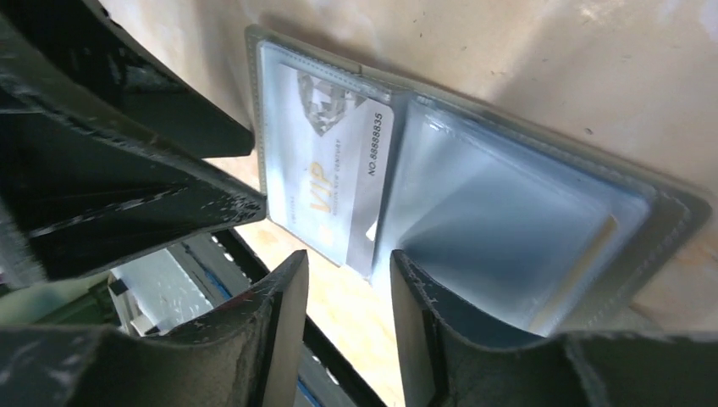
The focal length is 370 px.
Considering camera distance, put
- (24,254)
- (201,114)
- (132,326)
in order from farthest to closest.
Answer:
(132,326) > (201,114) > (24,254)

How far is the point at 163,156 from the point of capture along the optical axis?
12.5 centimetres

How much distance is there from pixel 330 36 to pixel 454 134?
0.193 feet

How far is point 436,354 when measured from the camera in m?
0.067

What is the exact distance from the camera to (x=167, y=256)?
0.410 m

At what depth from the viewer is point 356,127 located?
130mm

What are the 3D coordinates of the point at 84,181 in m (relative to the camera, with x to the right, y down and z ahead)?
(-0.092, -0.008, 0.121)

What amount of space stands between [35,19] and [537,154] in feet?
0.597

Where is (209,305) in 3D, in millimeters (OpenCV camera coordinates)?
(-161, 107, 391)

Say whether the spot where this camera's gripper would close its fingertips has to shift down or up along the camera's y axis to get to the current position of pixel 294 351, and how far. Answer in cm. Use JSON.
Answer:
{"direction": "down", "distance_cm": 2.3}

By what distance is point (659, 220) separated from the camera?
0.093 meters

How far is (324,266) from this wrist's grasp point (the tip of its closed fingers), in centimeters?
6.5

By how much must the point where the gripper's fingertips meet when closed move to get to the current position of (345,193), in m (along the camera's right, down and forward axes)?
(-0.002, -0.026, 0.003)

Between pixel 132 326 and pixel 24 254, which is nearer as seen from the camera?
pixel 24 254

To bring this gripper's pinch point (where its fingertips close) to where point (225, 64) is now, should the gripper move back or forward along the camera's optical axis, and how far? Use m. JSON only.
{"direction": "forward", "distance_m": 0.033}

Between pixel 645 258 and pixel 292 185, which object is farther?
pixel 292 185

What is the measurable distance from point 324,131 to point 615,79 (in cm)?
9.2

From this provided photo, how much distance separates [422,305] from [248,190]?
9.2 cm

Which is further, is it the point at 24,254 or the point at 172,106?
the point at 172,106

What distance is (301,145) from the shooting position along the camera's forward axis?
6.02 inches

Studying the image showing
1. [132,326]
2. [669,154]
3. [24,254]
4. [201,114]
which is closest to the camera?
[669,154]

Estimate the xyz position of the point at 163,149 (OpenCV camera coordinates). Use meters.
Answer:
(-0.067, -0.019, 0.124)

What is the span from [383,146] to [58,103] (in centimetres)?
9.5

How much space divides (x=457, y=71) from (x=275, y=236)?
0.526 feet

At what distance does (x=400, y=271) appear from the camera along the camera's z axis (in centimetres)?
11.9

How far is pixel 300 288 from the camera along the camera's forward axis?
117mm

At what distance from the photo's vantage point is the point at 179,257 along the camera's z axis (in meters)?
0.372
